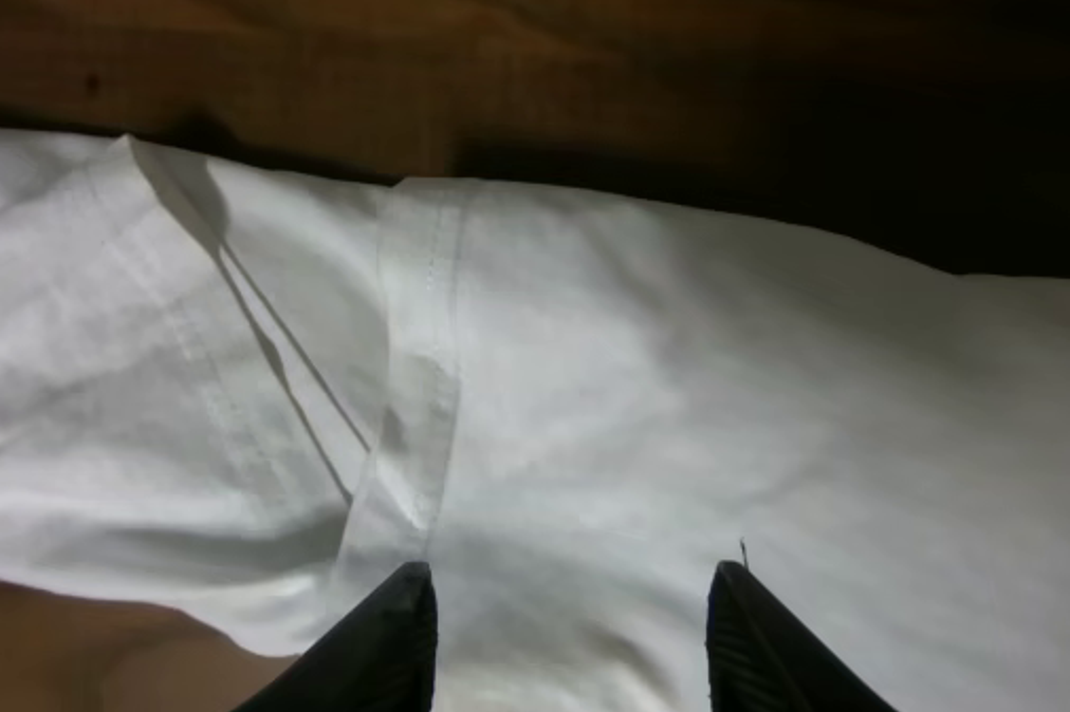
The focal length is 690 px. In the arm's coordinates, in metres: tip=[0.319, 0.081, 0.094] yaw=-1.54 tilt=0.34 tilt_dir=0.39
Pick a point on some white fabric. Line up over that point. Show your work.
White fabric: at (275, 381)
Spot straight below the gripper: (612, 472)
Offset right in the picture ≈ -0.093 m
Offset up in the picture ≈ 0.020 m
Picture right, in the arm's axes = (cos(yaw), sin(yaw)) = (cos(-1.54), sin(-1.54)) = (0.031, -1.000)
Picture up, in the arm's axes = (-sin(yaw), cos(yaw)) = (1.000, 0.031)
Move = offset right × picture right + offset up × picture up = -0.093 × (0.031, -1.000) + 0.020 × (1.000, 0.031) = (0.017, 0.094) m
New position = tip + move = (0.319, 0.081) + (0.017, 0.094) = (0.336, 0.175) m
Distance to move = √(0.017² + 0.094²) = 0.096 m
Lined up already (within 0.02 m)? 0.096 ≥ 0.02, so no
